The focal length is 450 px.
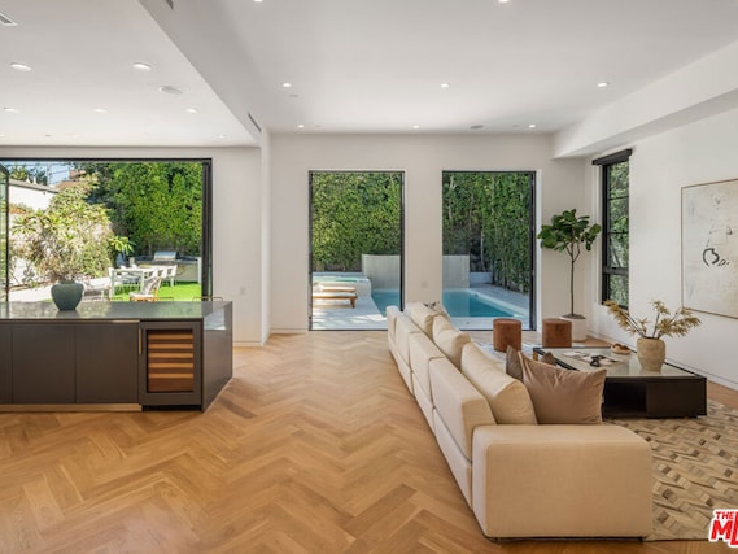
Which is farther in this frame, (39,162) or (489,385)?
(39,162)

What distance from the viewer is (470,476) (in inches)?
90.5

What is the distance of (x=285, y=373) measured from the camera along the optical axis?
508cm

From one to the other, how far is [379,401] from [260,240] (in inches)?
133

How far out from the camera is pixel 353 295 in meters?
8.03

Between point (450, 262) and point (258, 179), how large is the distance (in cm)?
338

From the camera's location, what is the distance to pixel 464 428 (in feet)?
7.52

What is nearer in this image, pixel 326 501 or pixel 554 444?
pixel 554 444

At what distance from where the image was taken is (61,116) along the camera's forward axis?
4.79 meters

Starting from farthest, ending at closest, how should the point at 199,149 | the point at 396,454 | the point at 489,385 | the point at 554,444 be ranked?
1. the point at 199,149
2. the point at 396,454
3. the point at 489,385
4. the point at 554,444

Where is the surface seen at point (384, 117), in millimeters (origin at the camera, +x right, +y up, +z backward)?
(213, 2244, -6333)

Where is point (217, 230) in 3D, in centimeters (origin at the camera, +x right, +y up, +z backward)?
(-222, 68, -649)

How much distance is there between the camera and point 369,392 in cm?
438

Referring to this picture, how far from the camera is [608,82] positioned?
5133 mm

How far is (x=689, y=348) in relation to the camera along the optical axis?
521 centimetres

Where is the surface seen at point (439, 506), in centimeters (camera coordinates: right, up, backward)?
(38, -124, -244)

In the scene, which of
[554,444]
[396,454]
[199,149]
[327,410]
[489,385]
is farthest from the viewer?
[199,149]

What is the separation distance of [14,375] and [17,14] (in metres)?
2.79

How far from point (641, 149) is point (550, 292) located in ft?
8.21

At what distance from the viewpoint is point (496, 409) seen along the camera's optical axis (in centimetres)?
233

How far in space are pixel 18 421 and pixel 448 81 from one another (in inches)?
204

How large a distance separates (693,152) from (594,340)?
2.97 metres
